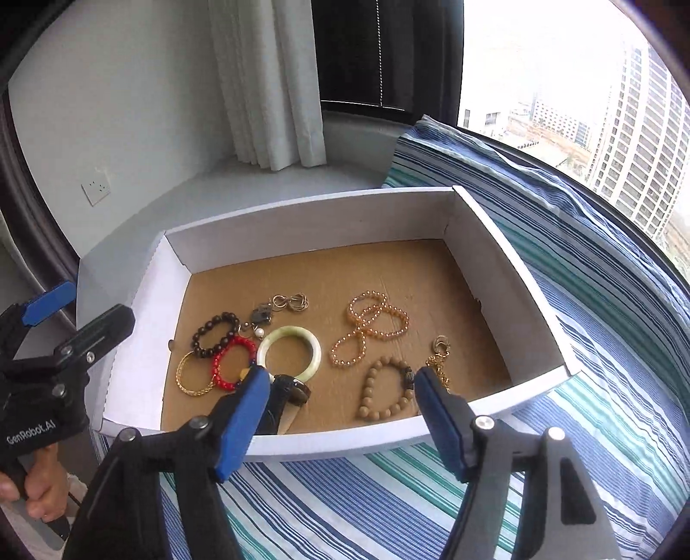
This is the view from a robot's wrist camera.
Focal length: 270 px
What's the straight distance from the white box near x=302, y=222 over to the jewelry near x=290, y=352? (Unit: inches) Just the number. 7.4
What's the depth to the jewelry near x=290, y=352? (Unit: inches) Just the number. 12.4
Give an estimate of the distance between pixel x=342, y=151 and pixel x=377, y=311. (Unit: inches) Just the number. 19.2
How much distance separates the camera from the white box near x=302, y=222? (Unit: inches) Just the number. 14.9
